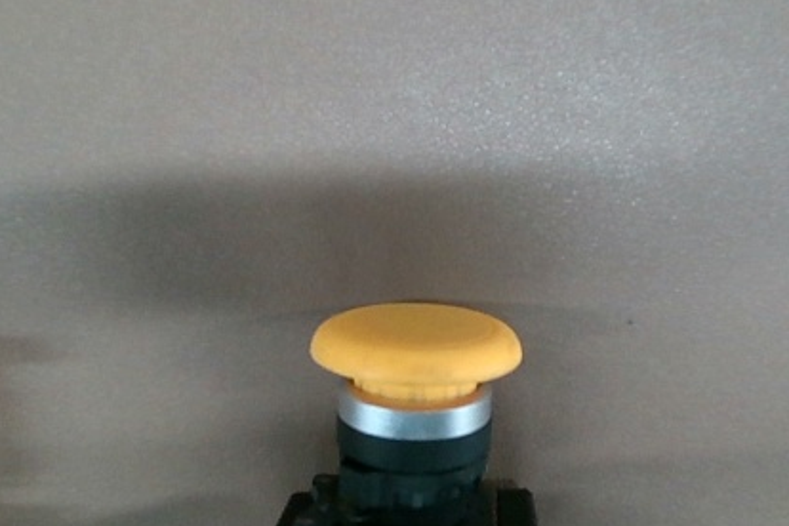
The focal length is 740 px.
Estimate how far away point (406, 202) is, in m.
0.16
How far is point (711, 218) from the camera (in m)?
0.16
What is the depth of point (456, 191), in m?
0.16
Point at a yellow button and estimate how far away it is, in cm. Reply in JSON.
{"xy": [408, 353], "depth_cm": 13.8}
